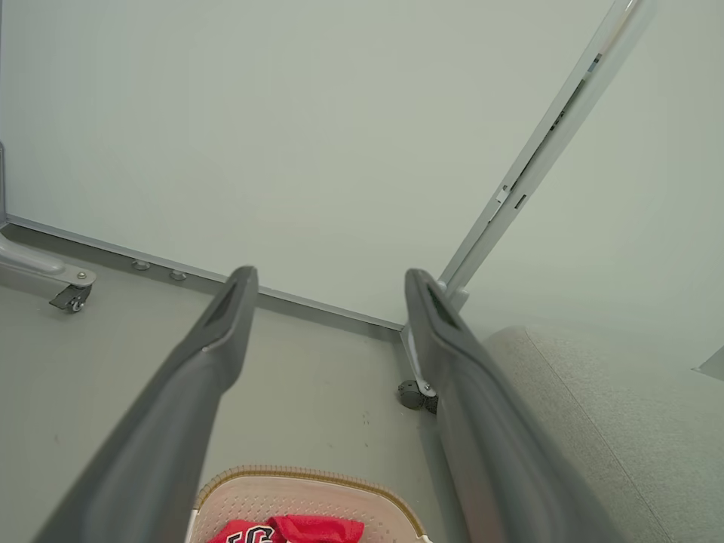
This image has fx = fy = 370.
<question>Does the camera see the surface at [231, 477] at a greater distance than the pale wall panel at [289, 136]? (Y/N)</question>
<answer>N</answer>
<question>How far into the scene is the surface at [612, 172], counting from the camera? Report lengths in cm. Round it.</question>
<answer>about 84 cm</answer>
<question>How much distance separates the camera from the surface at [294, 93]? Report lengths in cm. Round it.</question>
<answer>about 64 cm</answer>
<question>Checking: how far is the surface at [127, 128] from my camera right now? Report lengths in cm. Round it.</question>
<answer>about 62 cm</answer>
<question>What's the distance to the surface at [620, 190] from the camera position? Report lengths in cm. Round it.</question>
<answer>about 87 cm</answer>
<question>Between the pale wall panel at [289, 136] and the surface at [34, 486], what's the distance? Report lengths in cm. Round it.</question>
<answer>about 67 cm</answer>
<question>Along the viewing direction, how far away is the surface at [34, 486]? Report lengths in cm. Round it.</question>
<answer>about 44 cm</answer>
